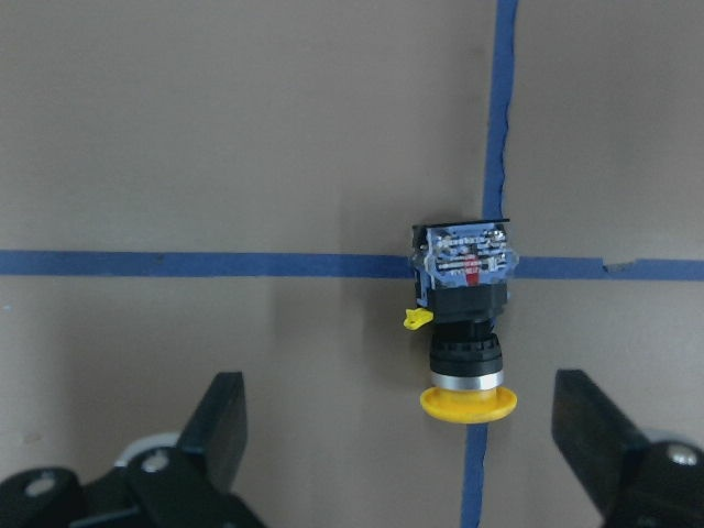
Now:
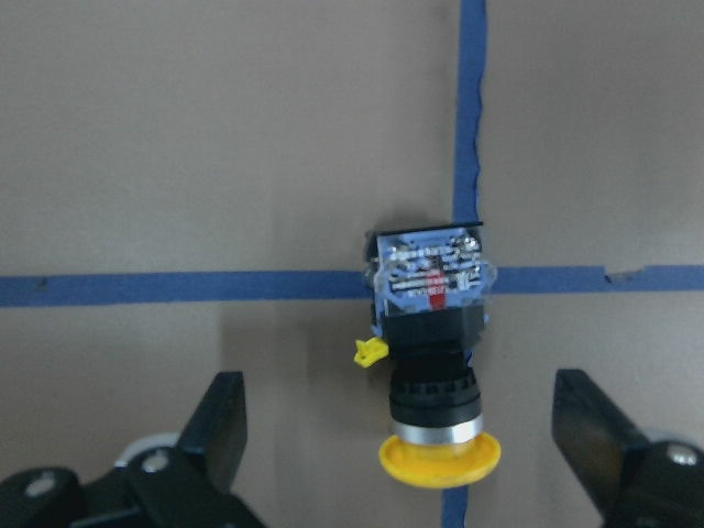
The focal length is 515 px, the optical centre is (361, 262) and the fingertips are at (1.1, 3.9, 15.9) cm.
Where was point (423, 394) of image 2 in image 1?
[459, 350]
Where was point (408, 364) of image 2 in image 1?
[447, 328]
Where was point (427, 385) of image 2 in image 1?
[462, 344]
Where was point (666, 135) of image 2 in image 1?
[656, 154]
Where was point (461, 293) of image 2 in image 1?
[491, 273]
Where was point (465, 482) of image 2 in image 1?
[490, 419]
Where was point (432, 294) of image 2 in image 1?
[469, 273]
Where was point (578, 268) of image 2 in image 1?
[581, 259]
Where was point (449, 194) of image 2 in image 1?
[480, 196]
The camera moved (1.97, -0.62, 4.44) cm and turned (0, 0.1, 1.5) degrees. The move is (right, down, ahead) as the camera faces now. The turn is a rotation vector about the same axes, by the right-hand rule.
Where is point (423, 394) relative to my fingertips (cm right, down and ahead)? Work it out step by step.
Match in image 1: (459, 350)
Lens distortion: small
Corrected for the turn = (459, 350) rotated by (0, -0.1, -1.5) degrees = (460, 347)
Shift in y = 347 - 394 = -47 px
Pixels from centre = 347 - 262 = 85 px
Depth = (focal length * move down - pixels from centre * move ahead) / shift = (515 * (-0.62) - 85 * 4.44) / (-47) = (-319.3 - 377.4) / (-47) = -696.7 / (-47) = 14.8 cm
Right of the camera = (x - centre x) * depth / focal length = (423 - 361) * 14.8 / 515 = 1.8 cm
Down from the camera = (y - centre y) * depth / focal length = (394 - 262) * 14.8 / 515 = 3.8 cm
From the fingertips = (right, down, depth) - fingertips = (1.8, 3.8, 14.8) - (1.1, 3.9, 15.9) = (0.7, -0.1, -1.1) cm
Between the fingers? yes
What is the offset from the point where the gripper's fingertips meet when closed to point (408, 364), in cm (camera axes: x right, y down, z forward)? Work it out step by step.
Match in image 1: (447, 328)
Lens distortion: small
Corrected for the turn = (447, 328) rotated by (0, -0.1, -1.5) degrees = (448, 326)
Shift in x = 448 - 408 = 40 px
Pixels from centre = 448 - 361 = 87 px
Depth = (focal length * move right - pixels from centre * move ahead) / shift = (515 * 1.97 - 87 * 4.44) / 40 = (1014.55 - 386.28) / 40 = 628.27 / 40 = 15.7 cm
Right of the camera = (x - centre x) * depth / focal length = (408 - 361) * 15.7 / 515 = 1.4 cm
Down from the camera = (y - centre y) * depth / focal length = (364 - 262) * 15.7 / 515 = 3.1 cm
From the fingertips = (right, down, depth) - fingertips = (1.4, 3.1, 15.7) - (1.1, 3.9, 15.9) = (0.3, -0.8, -0.2) cm
Between the fingers? yes
